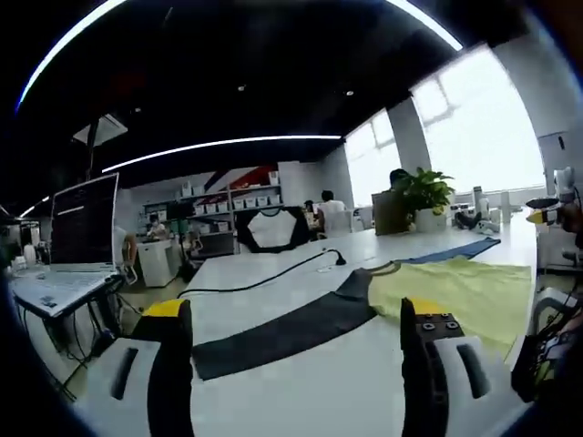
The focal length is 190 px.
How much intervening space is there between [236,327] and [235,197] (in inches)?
200.55

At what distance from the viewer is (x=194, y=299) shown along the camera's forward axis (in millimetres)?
434

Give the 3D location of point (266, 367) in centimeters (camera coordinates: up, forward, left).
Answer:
(-20.3, 19.5, 4.2)

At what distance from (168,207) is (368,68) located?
428.6 centimetres

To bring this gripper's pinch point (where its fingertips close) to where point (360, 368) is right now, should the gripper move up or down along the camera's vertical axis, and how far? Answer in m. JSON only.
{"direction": "down", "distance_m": 0.137}

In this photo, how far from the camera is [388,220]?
1060 mm

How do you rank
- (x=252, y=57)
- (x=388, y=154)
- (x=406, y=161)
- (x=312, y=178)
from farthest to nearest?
(x=312, y=178), (x=388, y=154), (x=406, y=161), (x=252, y=57)

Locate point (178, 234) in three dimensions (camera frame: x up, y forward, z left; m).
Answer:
(-0.353, 3.191, 2.309)

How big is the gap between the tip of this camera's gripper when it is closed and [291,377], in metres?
0.156

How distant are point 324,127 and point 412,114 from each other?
6.695 feet

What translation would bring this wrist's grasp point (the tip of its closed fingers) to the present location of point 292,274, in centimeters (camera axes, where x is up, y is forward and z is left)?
(-14.2, 48.8, 1.5)

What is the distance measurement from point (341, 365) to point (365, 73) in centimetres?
309.6

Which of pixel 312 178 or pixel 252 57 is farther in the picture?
pixel 312 178

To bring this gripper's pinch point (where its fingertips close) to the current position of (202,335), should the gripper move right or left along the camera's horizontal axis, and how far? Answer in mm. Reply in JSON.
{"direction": "left", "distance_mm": 172}

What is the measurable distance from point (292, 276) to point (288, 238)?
2.114ft

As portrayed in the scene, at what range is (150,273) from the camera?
96.22 inches

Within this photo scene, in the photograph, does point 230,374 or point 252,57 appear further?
point 252,57

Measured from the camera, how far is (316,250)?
3.120 feet

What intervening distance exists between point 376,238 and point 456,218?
0.495m

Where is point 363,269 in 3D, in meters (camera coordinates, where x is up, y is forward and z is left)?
(-0.148, 0.492, -0.181)

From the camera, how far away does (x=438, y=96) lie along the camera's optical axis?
1760 millimetres

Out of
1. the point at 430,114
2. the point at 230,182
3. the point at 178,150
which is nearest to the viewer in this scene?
the point at 430,114

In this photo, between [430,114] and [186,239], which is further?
[186,239]

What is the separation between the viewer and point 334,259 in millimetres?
713

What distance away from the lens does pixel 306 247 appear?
42.31 inches

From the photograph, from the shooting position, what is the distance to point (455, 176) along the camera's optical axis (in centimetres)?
191.0

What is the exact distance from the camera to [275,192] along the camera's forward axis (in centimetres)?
536.7
